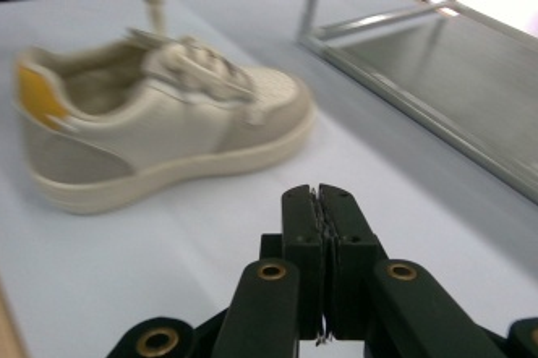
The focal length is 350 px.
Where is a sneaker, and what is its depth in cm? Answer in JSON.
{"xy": [148, 117], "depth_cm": 15.1}
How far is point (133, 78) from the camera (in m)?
0.176
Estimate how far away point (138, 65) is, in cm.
17.3
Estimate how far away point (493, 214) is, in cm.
21.8
